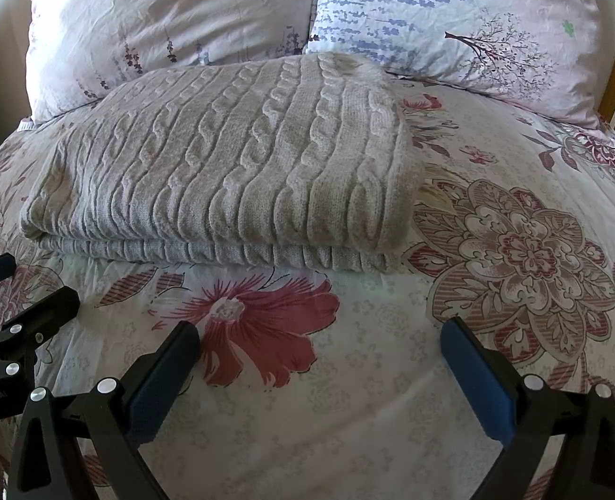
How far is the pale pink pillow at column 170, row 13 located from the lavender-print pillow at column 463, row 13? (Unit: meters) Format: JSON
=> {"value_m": 0.32}
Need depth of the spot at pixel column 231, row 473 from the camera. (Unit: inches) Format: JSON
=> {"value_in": 3}
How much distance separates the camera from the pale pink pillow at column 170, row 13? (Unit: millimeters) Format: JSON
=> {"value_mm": 225}
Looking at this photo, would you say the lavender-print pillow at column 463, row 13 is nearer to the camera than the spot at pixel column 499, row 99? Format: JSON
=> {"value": true}
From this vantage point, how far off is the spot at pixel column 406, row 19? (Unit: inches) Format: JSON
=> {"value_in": 8}
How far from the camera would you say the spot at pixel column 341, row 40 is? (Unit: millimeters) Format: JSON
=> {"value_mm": 251}
